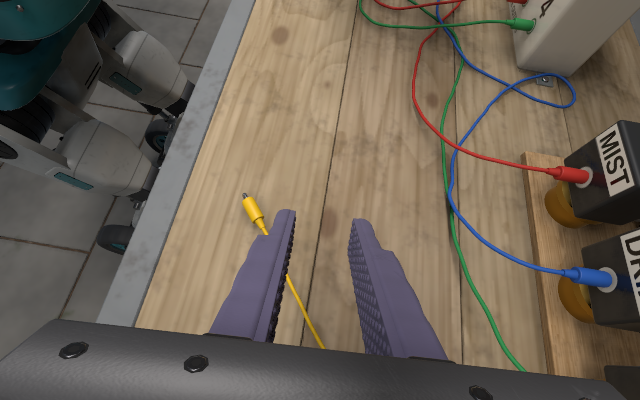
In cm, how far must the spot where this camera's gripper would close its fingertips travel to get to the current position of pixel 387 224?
16.9

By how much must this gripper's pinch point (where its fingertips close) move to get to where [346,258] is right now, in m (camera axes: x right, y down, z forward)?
(0.026, 0.040, 0.133)

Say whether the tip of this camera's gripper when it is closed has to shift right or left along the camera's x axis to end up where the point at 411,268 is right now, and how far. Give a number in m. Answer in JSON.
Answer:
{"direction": "right", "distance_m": 0.094}

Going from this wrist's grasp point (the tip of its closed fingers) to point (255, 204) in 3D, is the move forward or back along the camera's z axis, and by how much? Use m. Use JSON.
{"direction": "forward", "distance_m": 0.137}

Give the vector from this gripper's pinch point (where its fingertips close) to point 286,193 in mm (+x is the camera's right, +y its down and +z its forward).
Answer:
(-39, -27, 158)

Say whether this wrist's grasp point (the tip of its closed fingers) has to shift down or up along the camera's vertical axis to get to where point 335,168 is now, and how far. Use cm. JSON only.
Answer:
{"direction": "up", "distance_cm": 5.7}

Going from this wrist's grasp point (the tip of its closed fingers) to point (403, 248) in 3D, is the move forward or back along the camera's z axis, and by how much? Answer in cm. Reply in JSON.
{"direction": "forward", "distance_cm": 14.3}

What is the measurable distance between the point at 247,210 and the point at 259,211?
1.3cm

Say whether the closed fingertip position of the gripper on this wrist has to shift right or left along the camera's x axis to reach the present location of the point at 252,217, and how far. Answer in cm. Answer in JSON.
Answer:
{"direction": "left", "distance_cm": 7.1}

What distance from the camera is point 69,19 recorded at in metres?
0.422

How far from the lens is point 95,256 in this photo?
111.4cm

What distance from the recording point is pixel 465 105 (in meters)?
0.442

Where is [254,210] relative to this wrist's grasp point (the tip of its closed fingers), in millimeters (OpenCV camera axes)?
(-69, -9, 132)

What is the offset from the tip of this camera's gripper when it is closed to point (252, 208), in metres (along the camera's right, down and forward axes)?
(-0.071, -0.011, 0.133)

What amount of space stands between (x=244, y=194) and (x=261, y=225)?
0.040 m

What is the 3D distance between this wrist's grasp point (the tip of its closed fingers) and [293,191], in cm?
16.6

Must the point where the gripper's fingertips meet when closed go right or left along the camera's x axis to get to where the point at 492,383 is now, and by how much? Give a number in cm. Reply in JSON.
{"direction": "right", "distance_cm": 3.6}

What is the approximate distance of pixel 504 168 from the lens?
1.326 feet

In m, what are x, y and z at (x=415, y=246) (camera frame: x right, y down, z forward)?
(0.102, 0.050, 0.352)
